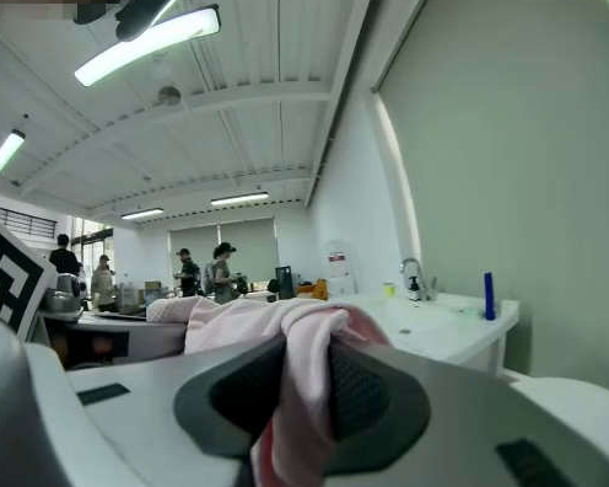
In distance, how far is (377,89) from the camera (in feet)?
4.410

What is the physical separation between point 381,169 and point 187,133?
8.020 ft

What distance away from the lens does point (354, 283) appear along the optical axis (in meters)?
2.199

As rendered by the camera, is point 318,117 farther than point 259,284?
No

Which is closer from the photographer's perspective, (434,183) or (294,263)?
(434,183)

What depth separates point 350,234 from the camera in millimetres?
2231

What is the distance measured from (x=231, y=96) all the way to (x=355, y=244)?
2.061 metres

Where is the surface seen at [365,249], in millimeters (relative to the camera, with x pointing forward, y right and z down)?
(1836, 619, 56)

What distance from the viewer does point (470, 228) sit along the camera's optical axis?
2.538 ft

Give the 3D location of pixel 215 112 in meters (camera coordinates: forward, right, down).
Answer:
(1.821, -1.060, -1.561)

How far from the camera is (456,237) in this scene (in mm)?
883

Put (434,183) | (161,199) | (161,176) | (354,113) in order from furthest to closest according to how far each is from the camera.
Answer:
(161,199), (161,176), (354,113), (434,183)

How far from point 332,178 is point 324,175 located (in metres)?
0.438

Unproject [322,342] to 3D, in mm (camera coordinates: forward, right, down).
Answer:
(94, 10, 54)

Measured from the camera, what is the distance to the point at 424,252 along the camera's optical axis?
117.9 centimetres

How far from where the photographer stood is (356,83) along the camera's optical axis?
1389mm

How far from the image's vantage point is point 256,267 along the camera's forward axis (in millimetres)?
4645

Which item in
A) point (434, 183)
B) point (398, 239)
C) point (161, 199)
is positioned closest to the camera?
point (434, 183)

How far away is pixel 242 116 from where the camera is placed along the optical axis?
6.468ft

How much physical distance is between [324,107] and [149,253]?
536.6 cm

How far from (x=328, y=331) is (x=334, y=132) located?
8.847 ft

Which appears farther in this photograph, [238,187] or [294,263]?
[294,263]

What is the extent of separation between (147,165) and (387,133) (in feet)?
11.384
